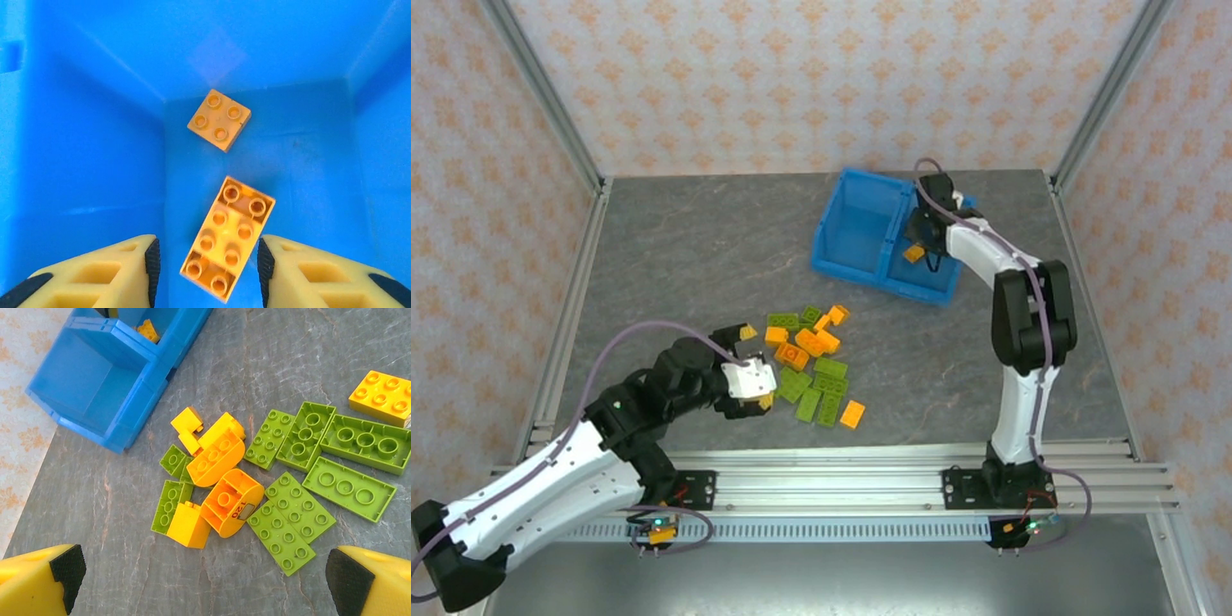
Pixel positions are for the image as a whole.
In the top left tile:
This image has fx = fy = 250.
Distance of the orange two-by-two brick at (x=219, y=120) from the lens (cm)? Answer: ~16.5cm.
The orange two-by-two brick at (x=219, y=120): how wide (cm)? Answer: ~3.2cm.
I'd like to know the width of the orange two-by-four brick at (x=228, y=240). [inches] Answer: ~1.2in.
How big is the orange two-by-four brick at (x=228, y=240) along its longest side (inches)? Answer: ~2.5in.
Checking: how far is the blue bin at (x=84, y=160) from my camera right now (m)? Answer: ~0.102m.
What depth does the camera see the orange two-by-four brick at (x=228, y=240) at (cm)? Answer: ~14.3cm.
